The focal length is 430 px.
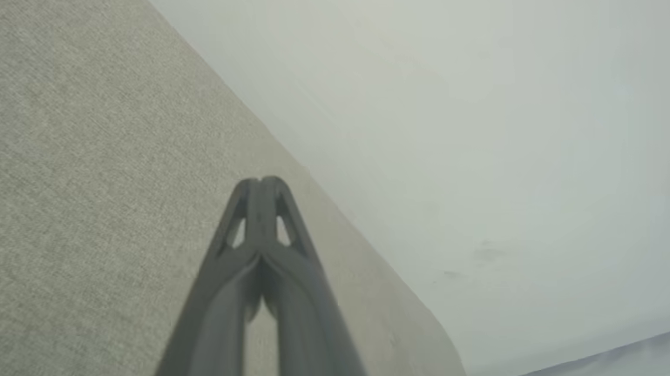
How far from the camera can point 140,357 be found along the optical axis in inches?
7.36

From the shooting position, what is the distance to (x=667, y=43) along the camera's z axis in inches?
26.10

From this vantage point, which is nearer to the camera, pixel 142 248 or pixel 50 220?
pixel 50 220

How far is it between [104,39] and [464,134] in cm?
59.6

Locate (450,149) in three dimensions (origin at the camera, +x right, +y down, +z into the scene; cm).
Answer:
(19.3, -6.7, 74.9)

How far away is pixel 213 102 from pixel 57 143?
0.169 m

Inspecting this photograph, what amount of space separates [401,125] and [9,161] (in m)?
0.609

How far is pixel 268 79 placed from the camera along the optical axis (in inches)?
25.50

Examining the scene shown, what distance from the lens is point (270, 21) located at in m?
0.595

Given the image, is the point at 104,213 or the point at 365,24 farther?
the point at 365,24

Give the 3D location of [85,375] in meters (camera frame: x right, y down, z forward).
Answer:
(-0.099, 0.075, 0.163)

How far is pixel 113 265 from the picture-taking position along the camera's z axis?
193mm

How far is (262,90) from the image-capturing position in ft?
2.159

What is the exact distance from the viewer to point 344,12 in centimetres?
59.6

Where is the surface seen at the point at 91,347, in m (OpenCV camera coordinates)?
(-0.101, 0.067, 0.169)

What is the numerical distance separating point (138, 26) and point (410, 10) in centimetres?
41.1

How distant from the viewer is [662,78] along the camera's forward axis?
2.300ft

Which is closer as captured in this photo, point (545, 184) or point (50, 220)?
point (50, 220)

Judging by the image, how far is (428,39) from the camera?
0.630 metres

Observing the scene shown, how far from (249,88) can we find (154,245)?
0.473 metres

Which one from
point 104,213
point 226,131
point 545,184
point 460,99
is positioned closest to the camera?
point 104,213

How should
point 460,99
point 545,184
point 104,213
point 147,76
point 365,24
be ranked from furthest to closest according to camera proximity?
point 545,184 → point 460,99 → point 365,24 → point 147,76 → point 104,213

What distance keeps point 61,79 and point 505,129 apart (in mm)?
673
